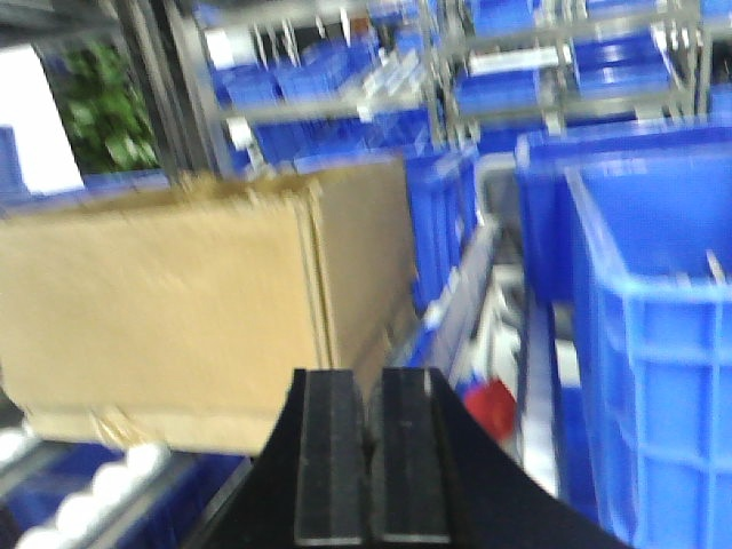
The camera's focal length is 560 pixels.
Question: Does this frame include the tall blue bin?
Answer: yes

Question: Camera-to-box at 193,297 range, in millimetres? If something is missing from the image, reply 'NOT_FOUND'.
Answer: roughly 417 mm

